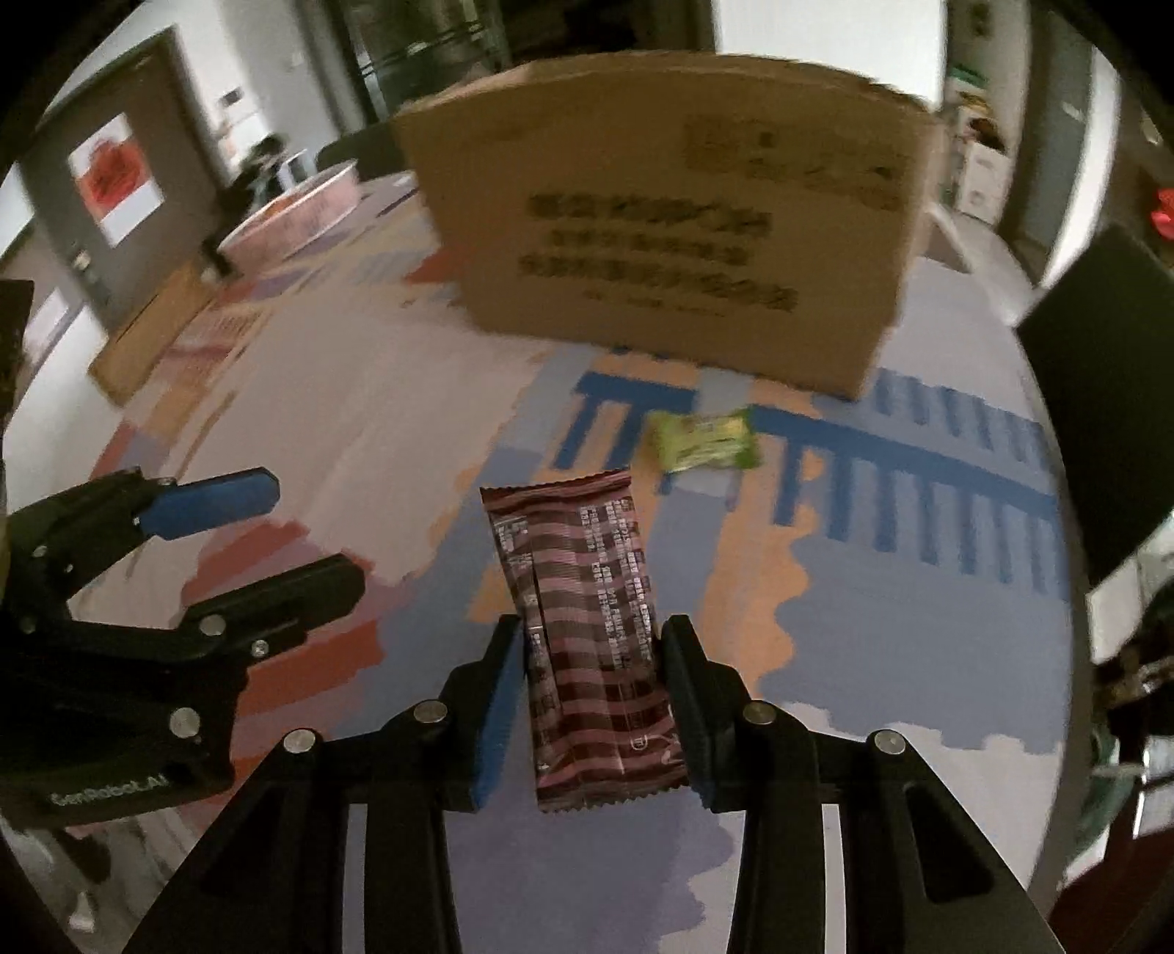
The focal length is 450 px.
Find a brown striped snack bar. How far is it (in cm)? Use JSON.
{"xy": [587, 624], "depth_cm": 11.5}
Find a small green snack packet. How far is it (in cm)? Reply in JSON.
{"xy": [704, 438], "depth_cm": 18.4}
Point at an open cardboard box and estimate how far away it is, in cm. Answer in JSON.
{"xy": [660, 219], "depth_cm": 15.6}
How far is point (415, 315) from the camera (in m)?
0.294
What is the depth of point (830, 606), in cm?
15.4
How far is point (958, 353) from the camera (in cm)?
21.0
